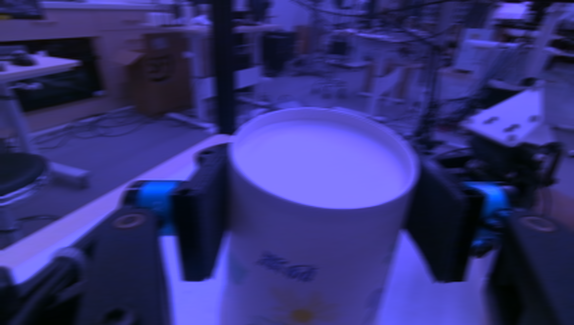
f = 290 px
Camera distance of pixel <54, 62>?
Roughly 4.1 ft from the viewpoint.

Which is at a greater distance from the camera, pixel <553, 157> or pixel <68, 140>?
Looks like pixel <68, 140>.

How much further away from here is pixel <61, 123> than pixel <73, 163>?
The gap is 1.4 ft.

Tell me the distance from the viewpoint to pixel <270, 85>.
About 11.7 ft from the camera.

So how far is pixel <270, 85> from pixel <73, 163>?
My estimate is 7.7 ft.

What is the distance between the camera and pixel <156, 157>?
Approximately 6.0 ft.

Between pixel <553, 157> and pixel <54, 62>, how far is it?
I'd say 5.3 ft.

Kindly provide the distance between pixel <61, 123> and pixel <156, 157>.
My estimate is 3.1 ft.

